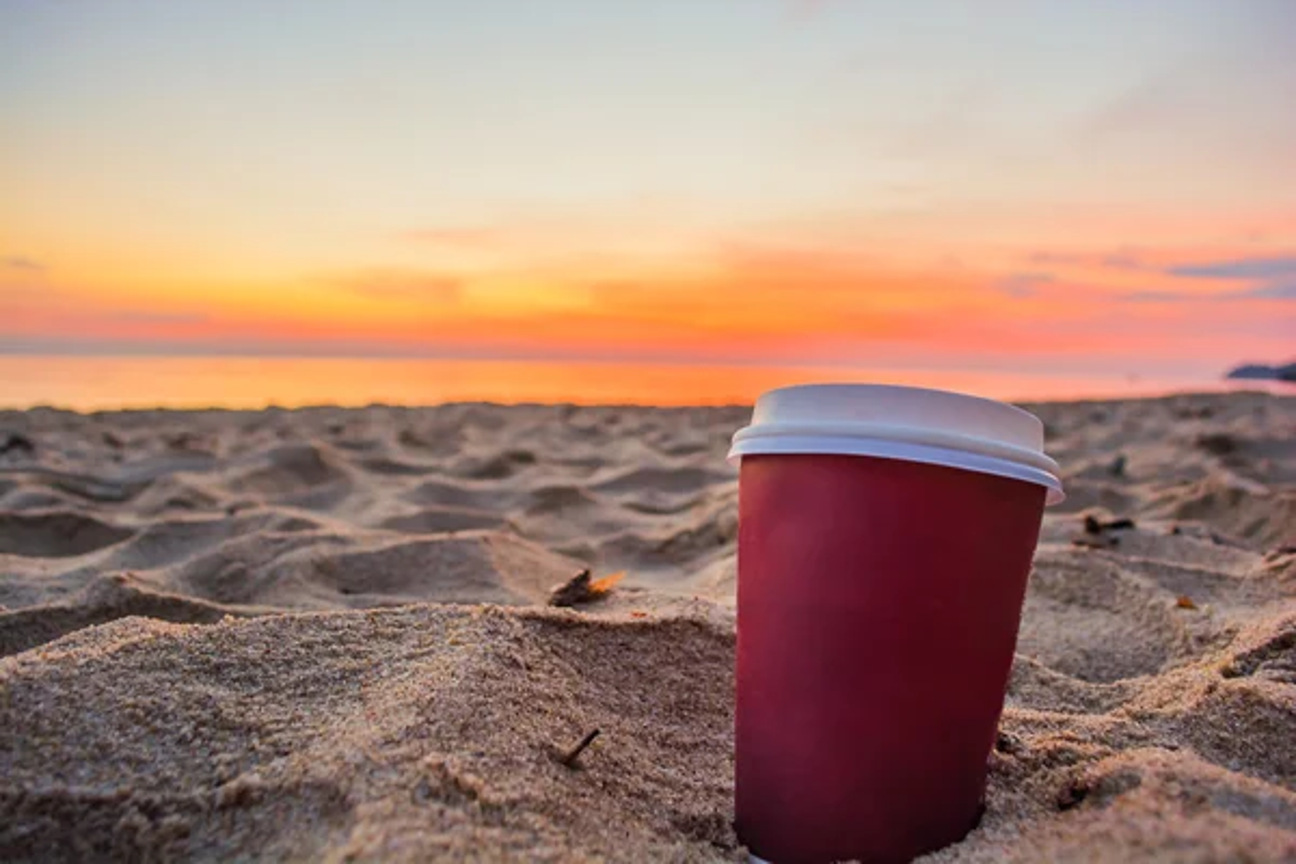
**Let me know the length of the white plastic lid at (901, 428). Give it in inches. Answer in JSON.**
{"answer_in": 3.3}

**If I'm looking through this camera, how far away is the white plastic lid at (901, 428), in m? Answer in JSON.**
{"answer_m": 0.401}

